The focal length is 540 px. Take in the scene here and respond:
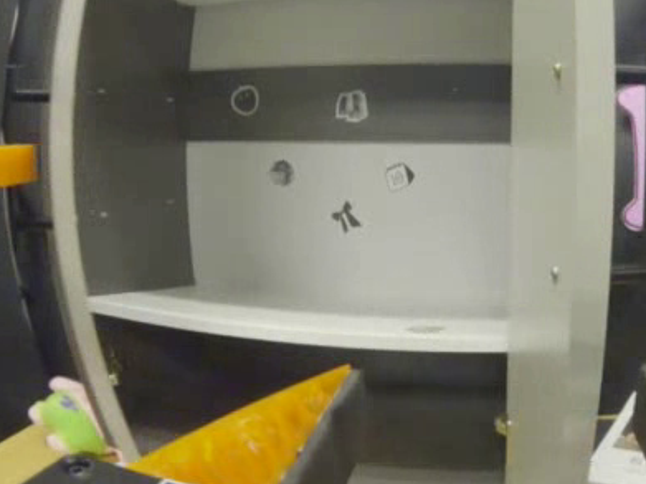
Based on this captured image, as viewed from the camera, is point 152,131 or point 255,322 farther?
point 152,131

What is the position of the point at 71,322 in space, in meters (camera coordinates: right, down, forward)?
(-0.311, 0.116, 0.588)

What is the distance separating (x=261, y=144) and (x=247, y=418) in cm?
70.3

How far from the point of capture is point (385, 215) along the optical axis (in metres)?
0.771

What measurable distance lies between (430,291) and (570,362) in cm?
58.9

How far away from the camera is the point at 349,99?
748 mm

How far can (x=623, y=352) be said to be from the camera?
936 millimetres

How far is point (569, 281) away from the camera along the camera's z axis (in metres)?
0.189

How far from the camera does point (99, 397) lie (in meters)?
0.608

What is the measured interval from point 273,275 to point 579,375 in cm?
67.5

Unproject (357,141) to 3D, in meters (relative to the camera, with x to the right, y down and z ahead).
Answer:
(0.048, -0.165, 0.759)

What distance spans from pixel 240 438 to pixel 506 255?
0.671 meters

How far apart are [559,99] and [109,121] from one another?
0.589 metres

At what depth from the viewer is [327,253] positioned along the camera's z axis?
2.653ft

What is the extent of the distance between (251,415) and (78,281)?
509 millimetres

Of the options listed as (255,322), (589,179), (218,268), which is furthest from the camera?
(218,268)

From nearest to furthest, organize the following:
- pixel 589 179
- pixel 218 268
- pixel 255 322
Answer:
pixel 589 179 → pixel 255 322 → pixel 218 268

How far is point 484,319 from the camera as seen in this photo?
0.576m

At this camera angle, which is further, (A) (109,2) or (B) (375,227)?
(B) (375,227)

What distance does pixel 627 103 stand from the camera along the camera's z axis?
0.817 metres

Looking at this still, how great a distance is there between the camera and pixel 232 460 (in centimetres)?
11.4

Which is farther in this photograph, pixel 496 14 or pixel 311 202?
pixel 311 202

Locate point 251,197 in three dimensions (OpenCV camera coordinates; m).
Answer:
(-0.112, -0.075, 0.823)
